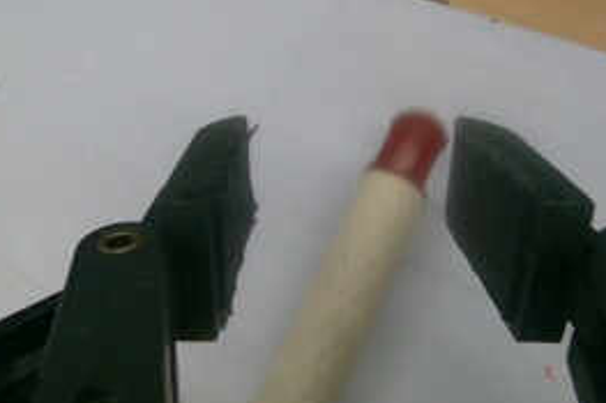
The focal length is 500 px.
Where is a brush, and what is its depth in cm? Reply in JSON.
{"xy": [346, 270], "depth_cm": 16.3}
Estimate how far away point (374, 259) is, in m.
0.17
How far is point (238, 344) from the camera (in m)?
0.17
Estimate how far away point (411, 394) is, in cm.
15.8
